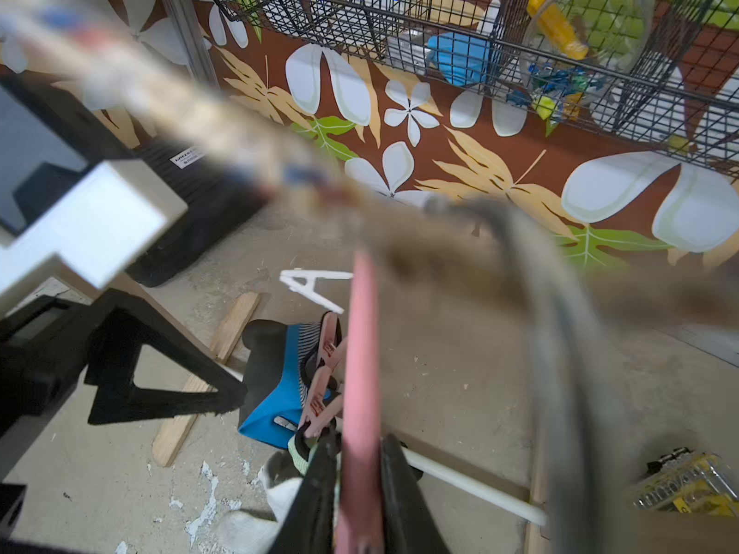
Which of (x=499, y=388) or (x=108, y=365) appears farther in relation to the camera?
(x=499, y=388)

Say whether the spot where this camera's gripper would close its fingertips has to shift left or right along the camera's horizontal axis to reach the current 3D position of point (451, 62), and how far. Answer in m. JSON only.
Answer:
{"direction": "right", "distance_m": 0.078}

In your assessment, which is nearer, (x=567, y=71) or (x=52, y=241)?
(x=52, y=241)

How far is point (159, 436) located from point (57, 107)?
1.358 feet

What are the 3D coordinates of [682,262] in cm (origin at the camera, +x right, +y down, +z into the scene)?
(42.4, -1.8, 44.4)

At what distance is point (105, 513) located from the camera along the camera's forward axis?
32.9 cm

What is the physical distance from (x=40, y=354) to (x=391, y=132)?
52.9 cm

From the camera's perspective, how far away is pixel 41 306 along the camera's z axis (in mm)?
124

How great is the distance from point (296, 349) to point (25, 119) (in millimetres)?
271

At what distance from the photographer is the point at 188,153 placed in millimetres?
542

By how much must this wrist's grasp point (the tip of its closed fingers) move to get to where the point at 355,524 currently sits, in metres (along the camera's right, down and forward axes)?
(0.001, 0.005, -0.021)

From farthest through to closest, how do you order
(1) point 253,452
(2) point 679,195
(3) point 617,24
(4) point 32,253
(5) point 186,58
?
1. (5) point 186,58
2. (2) point 679,195
3. (1) point 253,452
4. (3) point 617,24
5. (4) point 32,253

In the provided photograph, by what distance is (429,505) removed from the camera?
35.1 centimetres

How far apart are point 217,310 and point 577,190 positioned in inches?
21.51

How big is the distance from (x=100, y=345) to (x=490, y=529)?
1.296 feet

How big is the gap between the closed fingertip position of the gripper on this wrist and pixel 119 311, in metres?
0.134

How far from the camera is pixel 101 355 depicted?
5.91 inches

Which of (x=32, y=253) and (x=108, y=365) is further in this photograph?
(x=108, y=365)

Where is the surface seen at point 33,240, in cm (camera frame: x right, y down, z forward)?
(-8.5, -0.9, 7.4)

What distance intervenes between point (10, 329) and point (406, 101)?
0.504m

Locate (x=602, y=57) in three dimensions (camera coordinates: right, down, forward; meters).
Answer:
(0.226, -0.199, 0.313)

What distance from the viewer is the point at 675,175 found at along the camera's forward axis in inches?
15.01

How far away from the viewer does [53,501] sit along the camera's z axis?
33.2cm

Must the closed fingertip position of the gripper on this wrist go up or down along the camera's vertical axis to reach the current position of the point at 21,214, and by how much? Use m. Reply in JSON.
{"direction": "up", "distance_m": 0.065}

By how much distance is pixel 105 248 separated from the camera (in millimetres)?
81

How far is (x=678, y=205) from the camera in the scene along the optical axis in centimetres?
40.0

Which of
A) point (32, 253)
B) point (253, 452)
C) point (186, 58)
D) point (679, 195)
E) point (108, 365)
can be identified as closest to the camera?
point (32, 253)
